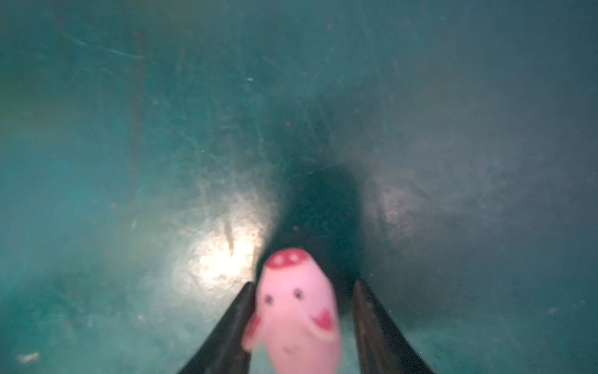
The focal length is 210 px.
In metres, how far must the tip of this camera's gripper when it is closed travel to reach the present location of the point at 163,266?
0.065

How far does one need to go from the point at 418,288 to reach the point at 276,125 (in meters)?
0.090

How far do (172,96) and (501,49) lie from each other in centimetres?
12.3

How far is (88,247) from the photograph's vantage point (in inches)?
3.98

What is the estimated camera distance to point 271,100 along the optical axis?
8.2cm

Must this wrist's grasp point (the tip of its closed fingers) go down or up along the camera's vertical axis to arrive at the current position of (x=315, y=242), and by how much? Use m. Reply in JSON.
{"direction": "up", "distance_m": 0.022}

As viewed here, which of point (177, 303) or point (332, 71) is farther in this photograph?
point (177, 303)

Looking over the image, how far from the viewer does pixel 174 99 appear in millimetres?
84

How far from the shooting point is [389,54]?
7.6cm

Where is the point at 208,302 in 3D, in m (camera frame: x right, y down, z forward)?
(-0.045, 0.059, 0.102)

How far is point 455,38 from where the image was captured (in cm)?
7.3

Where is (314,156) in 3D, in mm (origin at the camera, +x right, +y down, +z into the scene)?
(6, -6, 85)

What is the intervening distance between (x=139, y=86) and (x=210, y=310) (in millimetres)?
100

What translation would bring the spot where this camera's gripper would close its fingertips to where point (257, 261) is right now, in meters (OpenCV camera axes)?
(-0.019, -0.012, 0.002)

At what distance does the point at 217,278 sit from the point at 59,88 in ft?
0.331

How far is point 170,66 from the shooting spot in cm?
8.2

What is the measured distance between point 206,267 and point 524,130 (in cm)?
14.0

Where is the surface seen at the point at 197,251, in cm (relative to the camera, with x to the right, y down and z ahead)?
(-4.8, 3.4, 9.7)

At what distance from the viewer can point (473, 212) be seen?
0.084 m

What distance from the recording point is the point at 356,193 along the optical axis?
3.39 inches

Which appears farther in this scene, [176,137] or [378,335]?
[176,137]

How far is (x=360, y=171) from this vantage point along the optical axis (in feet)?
0.277

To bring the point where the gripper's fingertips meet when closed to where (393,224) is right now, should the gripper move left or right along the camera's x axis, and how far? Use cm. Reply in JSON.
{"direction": "right", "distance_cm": 4.0}

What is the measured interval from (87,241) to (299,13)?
135 millimetres

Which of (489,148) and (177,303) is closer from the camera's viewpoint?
(489,148)
